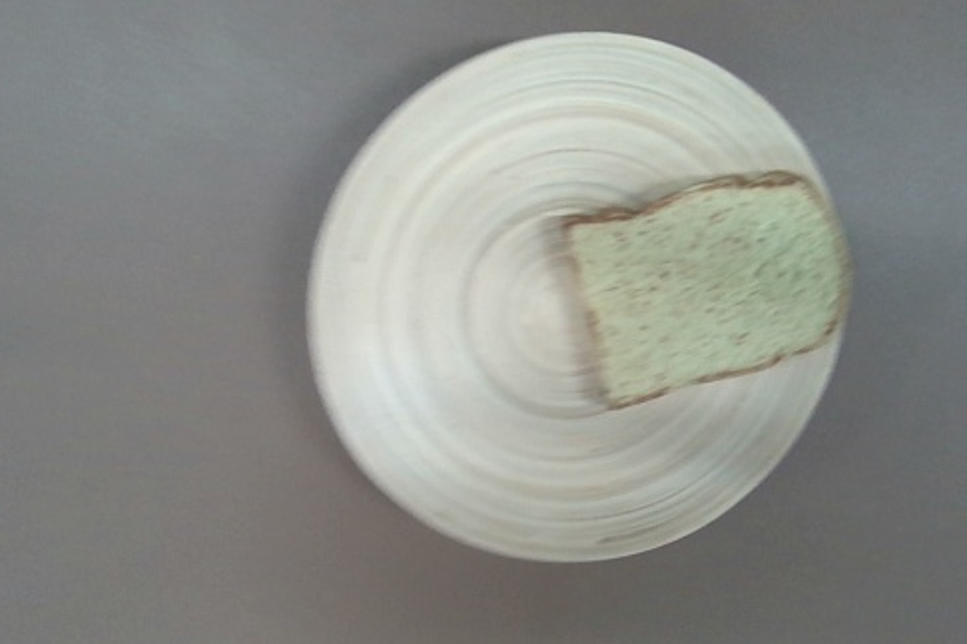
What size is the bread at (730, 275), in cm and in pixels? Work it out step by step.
True size ≈ 14.0 cm
Edge pixels: (587, 314), (843, 246)
Apparent size = sqrt((843 - 587)^2 + (314 - 246)^2) = 265 px
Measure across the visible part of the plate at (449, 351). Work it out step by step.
True size ≈ 30.2 cm
Edge pixels: (549, 37), (592, 560)
Apparent size = sqrt((592 - 549)^2 + (560 - 37)^2) = 525 px
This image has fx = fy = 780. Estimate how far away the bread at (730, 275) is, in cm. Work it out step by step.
Distance = focal length * true size / apparent size = 780 * 14.0 / 265 = 41.2 cm
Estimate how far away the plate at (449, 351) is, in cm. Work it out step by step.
Distance = focal length * true size / apparent size = 780 * 30.2 / 525 = 44.9 cm
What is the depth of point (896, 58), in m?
0.441
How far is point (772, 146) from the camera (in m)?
0.414
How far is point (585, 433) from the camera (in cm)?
48.9
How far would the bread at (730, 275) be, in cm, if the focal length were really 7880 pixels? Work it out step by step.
Distance = focal length * true size / apparent size = 7880 * 14.0 / 265 = 416.3 cm
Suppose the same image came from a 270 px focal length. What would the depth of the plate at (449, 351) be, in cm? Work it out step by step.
Distance = focal length * true size / apparent size = 270 * 30.2 / 525 = 15.5 cm
